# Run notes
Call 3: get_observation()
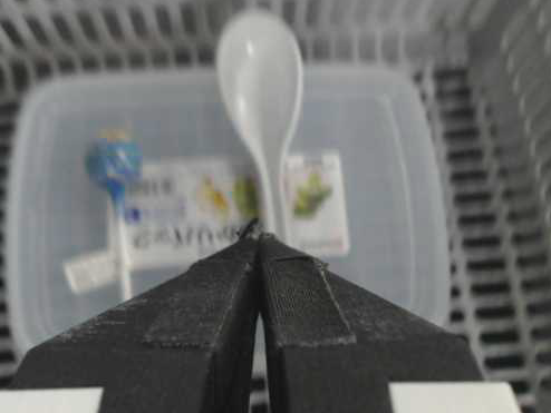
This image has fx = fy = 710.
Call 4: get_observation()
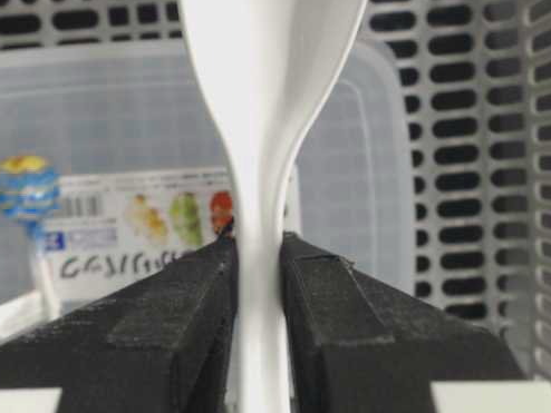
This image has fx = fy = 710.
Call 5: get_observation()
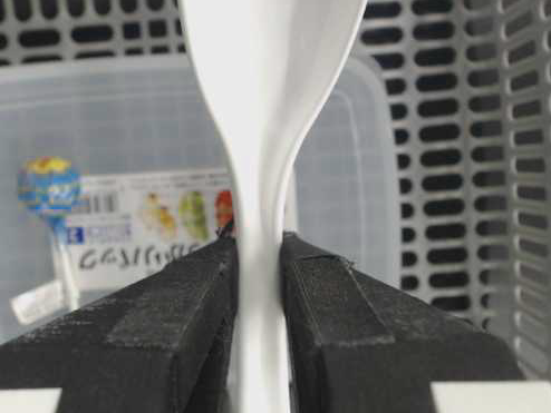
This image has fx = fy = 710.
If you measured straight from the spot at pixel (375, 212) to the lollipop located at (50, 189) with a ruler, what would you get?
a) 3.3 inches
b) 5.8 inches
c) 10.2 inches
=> b
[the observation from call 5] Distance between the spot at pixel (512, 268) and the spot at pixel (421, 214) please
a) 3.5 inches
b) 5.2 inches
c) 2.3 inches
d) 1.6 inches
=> c
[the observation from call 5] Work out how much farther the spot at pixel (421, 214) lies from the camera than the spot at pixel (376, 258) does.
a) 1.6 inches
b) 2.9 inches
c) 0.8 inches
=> b
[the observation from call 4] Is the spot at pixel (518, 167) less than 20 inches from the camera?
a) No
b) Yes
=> b
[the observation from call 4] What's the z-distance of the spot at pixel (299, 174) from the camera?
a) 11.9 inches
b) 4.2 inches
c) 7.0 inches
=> a
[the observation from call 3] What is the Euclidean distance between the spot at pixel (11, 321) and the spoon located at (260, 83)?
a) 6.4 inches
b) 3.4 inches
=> a
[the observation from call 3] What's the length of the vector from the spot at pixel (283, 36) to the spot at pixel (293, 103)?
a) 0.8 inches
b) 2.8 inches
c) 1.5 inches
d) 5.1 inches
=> c
